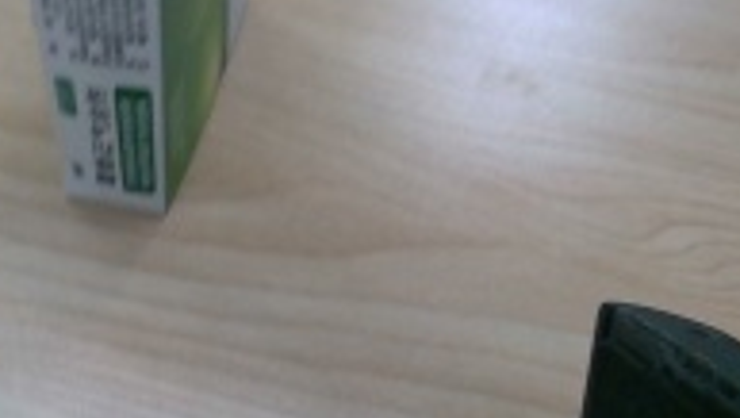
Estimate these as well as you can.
Q: Camera distance of the point at x=105, y=389? Measure in millimeters.
A: 179 millimetres
Q: Estimate the camera's range to the point at x=504, y=216. Measure in millimeters.
A: 234 millimetres
Q: If I'm looking through this camera, how far away is the point at x=139, y=339? Measure in millimeters.
A: 188 millimetres
Q: The point at x=615, y=316 and the point at x=722, y=262: which is further from the camera?
A: the point at x=722, y=262
Q: Estimate the distance between the camera and the point at x=63, y=270. Measure in millimeters.
A: 195 millimetres
